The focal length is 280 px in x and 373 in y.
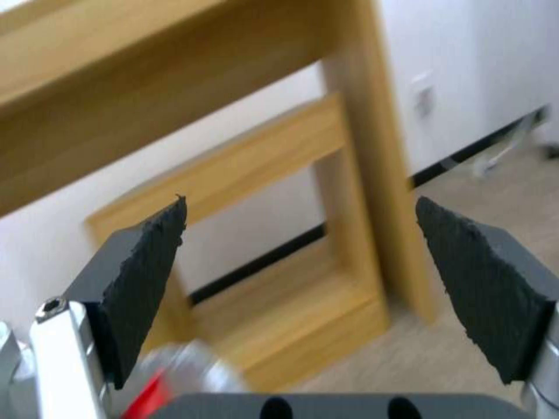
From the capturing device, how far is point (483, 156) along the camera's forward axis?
4.476 feet

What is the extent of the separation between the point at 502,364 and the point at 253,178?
1.842 ft

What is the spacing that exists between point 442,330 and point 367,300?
7.09 inches

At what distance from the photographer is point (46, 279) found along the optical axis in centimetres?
119.6

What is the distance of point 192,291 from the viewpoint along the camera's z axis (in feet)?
4.31

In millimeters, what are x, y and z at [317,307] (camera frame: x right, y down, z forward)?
(106, 213, 788)

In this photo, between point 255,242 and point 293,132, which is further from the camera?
point 255,242

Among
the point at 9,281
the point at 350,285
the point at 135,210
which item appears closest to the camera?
the point at 135,210

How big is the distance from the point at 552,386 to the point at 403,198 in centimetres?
62.1

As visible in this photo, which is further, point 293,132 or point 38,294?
point 38,294

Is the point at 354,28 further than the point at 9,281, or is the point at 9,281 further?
the point at 9,281

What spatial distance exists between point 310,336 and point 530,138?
1.35m

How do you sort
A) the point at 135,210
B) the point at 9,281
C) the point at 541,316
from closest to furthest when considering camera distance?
the point at 541,316
the point at 135,210
the point at 9,281

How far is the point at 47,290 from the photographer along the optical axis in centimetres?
119.8

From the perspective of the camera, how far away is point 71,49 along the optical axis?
0.48 m

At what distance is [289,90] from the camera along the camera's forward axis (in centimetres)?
117.6

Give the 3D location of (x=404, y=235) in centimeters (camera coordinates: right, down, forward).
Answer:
(30.2, 5.2, 67.9)

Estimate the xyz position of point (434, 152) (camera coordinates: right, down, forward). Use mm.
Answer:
(770, -203, 1394)

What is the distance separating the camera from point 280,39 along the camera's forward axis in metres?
0.75

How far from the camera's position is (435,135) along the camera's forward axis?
1380 mm

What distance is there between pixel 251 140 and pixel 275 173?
0.07 meters

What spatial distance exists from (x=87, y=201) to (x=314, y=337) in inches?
40.78

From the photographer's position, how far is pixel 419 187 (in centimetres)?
136.6
